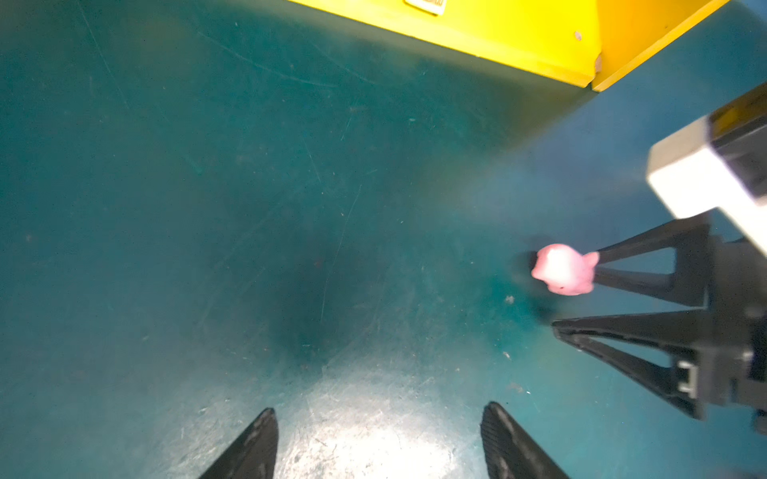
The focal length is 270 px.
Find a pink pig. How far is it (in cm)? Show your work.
Pixel: (563, 268)
Edge pixels: (536, 263), (594, 276)
Size in the image = √((594 - 536)² + (276 - 263)²) = 59 px
True size ≈ 4.3 cm
Distance from the camera = focal length × true size / size in the image = 270 × 4.3 / 59 = 19.7 cm
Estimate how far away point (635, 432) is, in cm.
22.9
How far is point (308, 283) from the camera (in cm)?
16.7
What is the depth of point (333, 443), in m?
0.160
